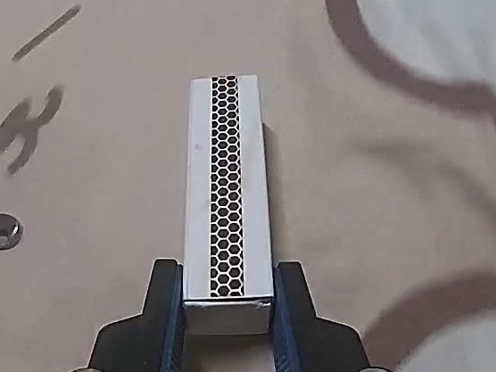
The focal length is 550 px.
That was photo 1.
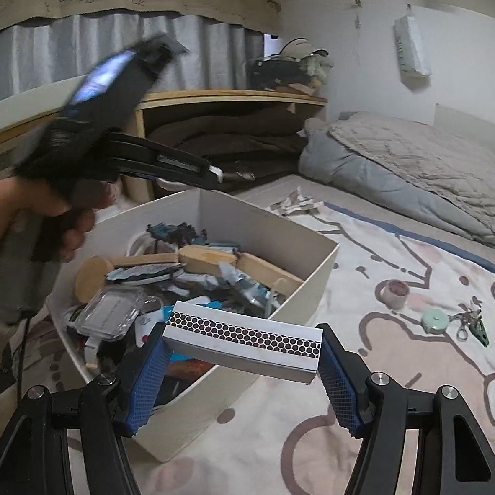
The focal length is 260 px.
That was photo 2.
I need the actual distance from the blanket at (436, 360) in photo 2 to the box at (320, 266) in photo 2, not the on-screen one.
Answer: 22.3 cm
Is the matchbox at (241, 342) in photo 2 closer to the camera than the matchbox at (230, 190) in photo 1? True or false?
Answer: true
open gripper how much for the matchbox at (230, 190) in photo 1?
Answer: 1.9 cm
